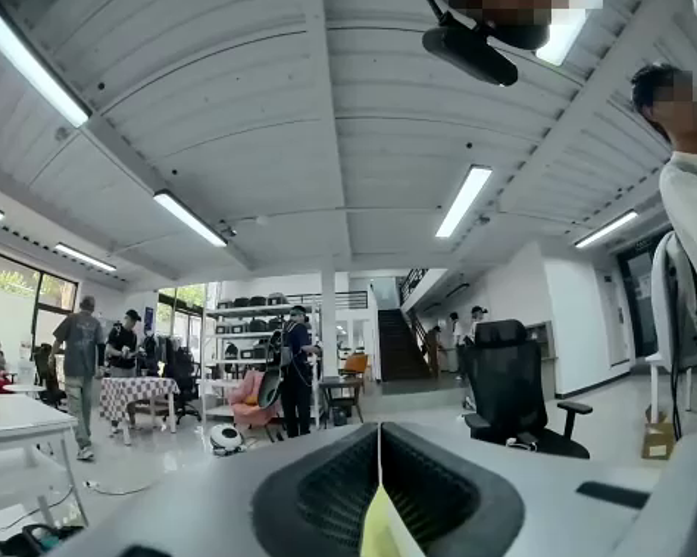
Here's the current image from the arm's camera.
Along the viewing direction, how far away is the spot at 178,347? ~5.23 m
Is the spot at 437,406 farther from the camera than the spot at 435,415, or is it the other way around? the spot at 437,406
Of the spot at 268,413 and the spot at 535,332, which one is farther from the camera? the spot at 535,332
